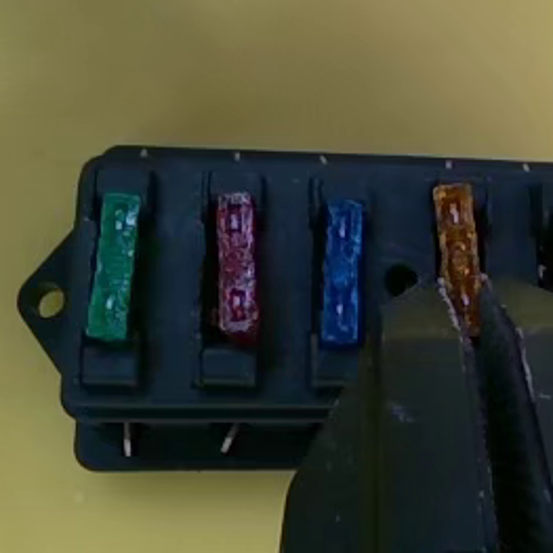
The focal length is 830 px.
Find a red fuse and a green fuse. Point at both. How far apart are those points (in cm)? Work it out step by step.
Red fuse: at (238, 305), depth: about 11.6 cm
Green fuse: at (108, 310), depth: about 11.2 cm
Gap in the image plane: about 1.7 cm
Depth gap = 11.6 - 11.2 = 0.4 cm
Distance = sqrt(gap in the image plane^2 + depth gap^2) = sqrt(1.7^2 + 0.4^2) = 1.7 cm
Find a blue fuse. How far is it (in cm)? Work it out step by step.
Position in the image: (341, 301)
Opposite edges: (340, 346), (343, 201)
Size in pixels = sqrt((343 - 340)^2 + (346 - 201)^2) = 145 px
Real size: about 2.1 cm
Depth = focal length * real size / size in pixels = 830 * 2.1 / 145 = 12.0 cm
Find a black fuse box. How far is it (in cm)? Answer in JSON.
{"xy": [173, 396], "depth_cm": 11.4}
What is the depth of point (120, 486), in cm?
13.0
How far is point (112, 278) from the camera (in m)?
0.11
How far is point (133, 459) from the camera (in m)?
0.13
